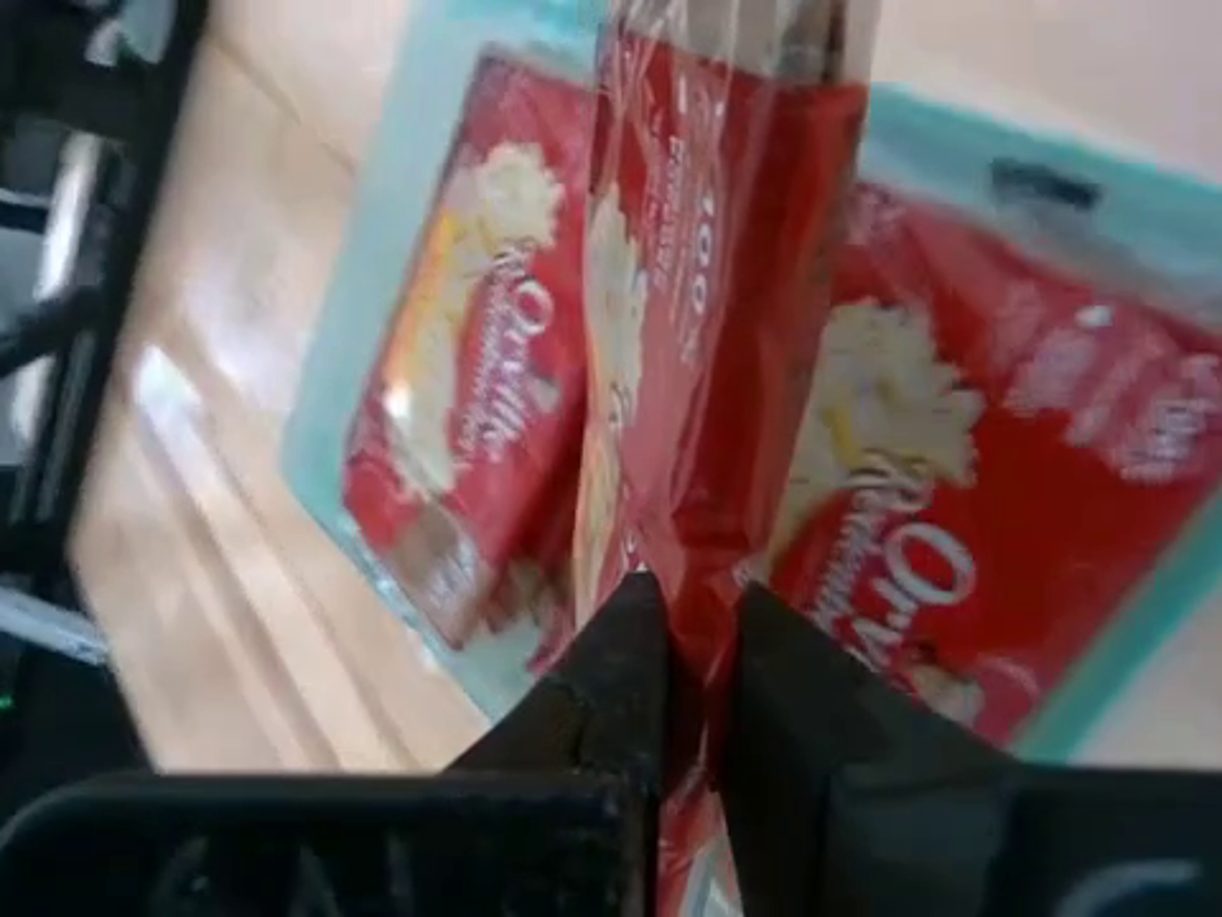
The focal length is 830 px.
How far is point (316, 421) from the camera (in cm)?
29.8
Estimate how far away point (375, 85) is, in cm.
38.1
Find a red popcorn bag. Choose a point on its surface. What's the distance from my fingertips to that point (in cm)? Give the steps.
Where the fingertips would meet: pixel (669, 605), depth ≈ 10.9 cm
Red popcorn bag: pixel (464, 436), depth ≈ 25.2 cm
Forward = object depth - fingertip depth = 25.2 - 10.9 = 14.3 cm
Right of the fingertips ≈ -4.9 cm
Down from the fingertips ≈ -2.7 cm
Total distance = √(forward² + right² + down²) = √(14.3² + (-4.9)² + (-2.7)²) = 15.4 cm
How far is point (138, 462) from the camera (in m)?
0.567
